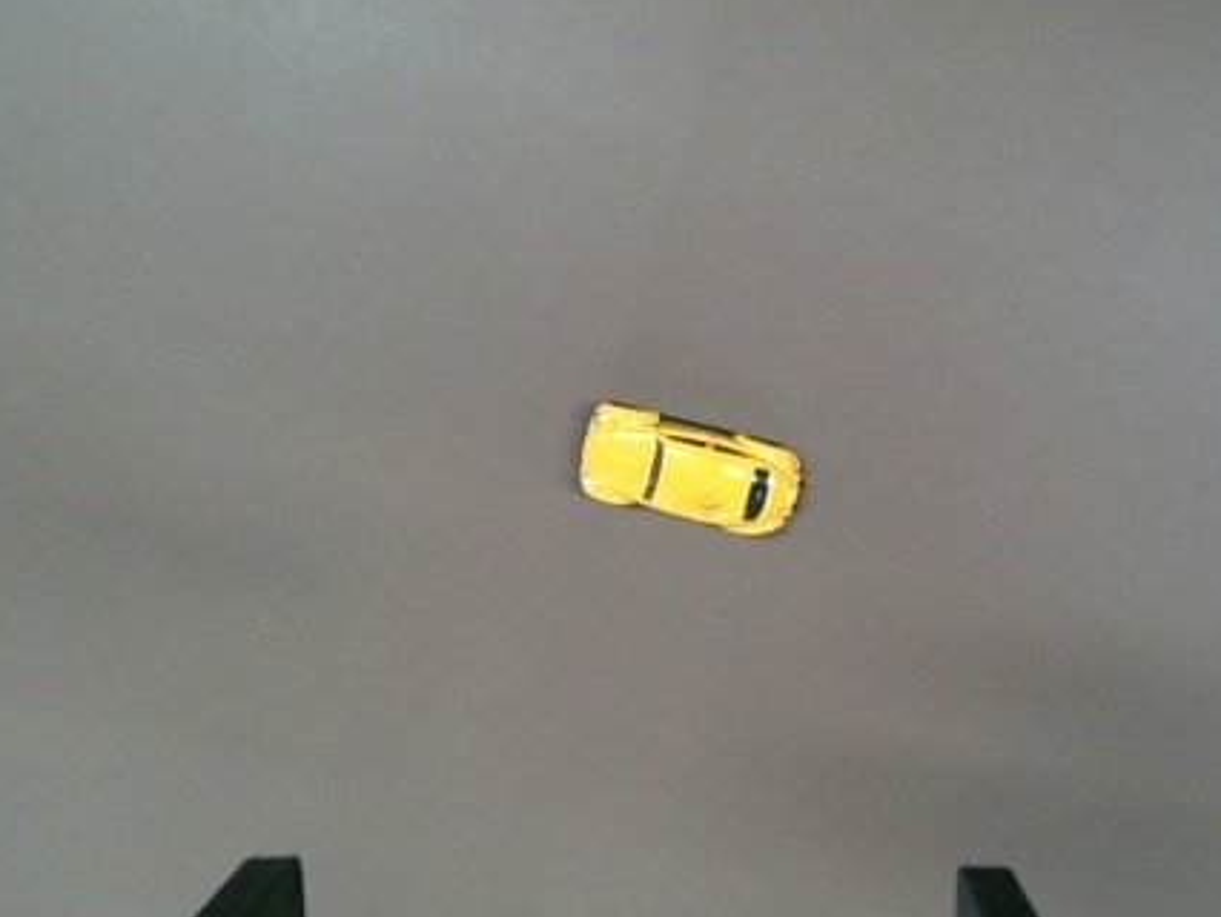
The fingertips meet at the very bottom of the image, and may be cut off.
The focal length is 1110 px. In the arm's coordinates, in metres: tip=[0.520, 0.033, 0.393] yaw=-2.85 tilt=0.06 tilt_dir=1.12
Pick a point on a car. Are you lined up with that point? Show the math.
Car: pixel (695, 471)
Going straight down, the gripper lands at: (714, 489)
Error right in the image ≈ -0.009 m
Error up in the image ≈ 0.009 m
Image right, in the arm's axes = (cos(yaw), sin(yaw)) = (cos(-2.85), sin(-2.85)) = (-0.958, -0.287)
Image up, in the arm's axes = (-sin(yaw), cos(yaw)) = (0.287, -0.958)
Move = error right * image right + error up * image up = -0.009 * (-0.958, -0.287) + 0.009 * (0.287, -0.958) = (0.011, -0.006) m
New position = tip + move = (0.520, 0.033) + (0.011, -0.006) = (0.531, 0.027) m
Distance to move = sqrt(0.011^2 + (-0.006)^2) = 0.013 m
Lined up (within 0.02 m)? 0.013 < 0.02, so yes
